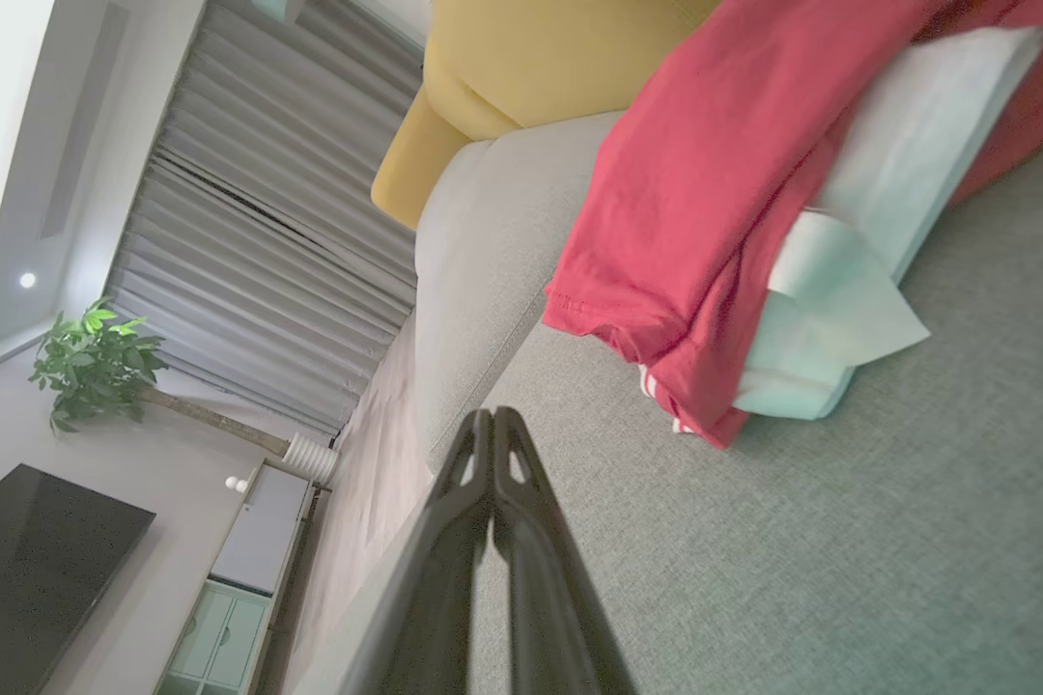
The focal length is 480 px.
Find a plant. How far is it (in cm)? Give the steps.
Location: (96, 363)
Edges: (50, 389), (162, 340)
Span in pixels = √((162 - 50)² + (389 - 340)²) = 122 px
Real span ≈ 73.0 cm
Depth = focal length · real span / span in pixels = 480 · 73.0 / 122 = 287.2 cm
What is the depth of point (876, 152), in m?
0.141
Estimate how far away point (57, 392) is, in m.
2.943
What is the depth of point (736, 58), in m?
0.177
